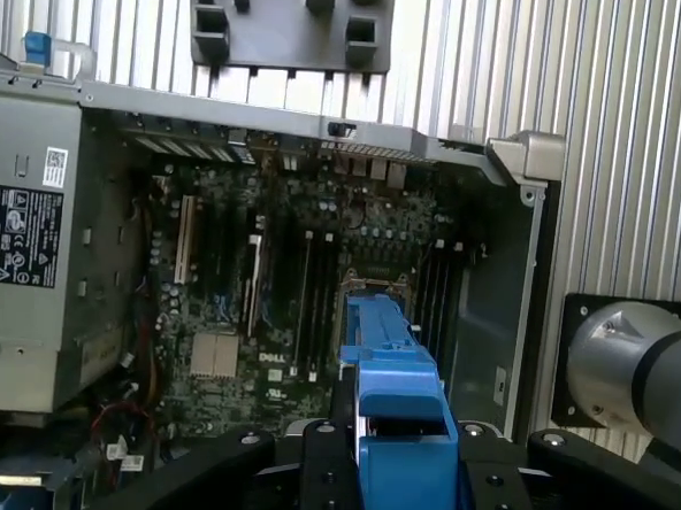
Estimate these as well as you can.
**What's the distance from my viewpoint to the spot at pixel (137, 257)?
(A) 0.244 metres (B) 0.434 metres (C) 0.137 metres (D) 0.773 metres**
(B)

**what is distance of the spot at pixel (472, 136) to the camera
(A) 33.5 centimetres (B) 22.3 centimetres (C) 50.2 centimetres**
(C)

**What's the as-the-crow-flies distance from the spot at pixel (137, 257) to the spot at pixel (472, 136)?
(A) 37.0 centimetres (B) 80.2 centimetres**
(A)

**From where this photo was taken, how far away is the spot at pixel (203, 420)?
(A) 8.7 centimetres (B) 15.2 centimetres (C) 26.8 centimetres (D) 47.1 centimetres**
(D)

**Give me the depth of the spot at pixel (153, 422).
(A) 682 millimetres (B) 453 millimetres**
(B)

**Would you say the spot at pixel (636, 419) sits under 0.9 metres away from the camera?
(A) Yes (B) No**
(A)

